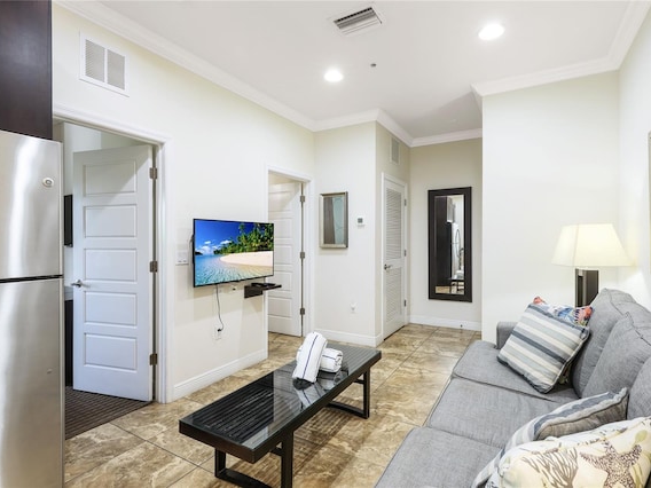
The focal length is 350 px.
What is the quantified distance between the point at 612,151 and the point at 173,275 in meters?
3.83

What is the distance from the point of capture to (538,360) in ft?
6.49

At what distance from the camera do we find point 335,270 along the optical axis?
177 inches

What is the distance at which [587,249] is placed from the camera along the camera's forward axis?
2.41m

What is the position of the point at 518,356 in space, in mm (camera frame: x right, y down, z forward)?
(1180, 689, 2095)

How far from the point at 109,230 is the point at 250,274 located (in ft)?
4.03

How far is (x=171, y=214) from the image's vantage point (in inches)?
114

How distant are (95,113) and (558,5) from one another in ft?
10.3

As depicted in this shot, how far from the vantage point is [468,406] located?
1.75 m

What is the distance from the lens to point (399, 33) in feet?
8.57

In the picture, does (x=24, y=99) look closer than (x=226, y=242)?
Yes

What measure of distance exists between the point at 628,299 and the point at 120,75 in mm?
3629

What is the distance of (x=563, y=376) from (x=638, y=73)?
2.14 m

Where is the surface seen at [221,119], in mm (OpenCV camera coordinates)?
(-961, -1159, 3325)

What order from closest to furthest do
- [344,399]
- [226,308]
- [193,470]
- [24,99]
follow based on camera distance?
[24,99]
[193,470]
[344,399]
[226,308]

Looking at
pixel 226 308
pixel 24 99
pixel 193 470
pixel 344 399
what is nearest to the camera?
pixel 24 99

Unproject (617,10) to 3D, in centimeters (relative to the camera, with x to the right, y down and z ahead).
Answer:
(196, -157, 228)

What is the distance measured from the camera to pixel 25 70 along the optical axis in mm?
1640

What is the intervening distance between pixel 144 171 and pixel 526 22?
3072 millimetres

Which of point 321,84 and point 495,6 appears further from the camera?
point 321,84

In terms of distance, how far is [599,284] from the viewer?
3.00 m

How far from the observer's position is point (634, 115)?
2.47 metres

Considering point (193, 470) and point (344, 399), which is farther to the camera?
point (344, 399)
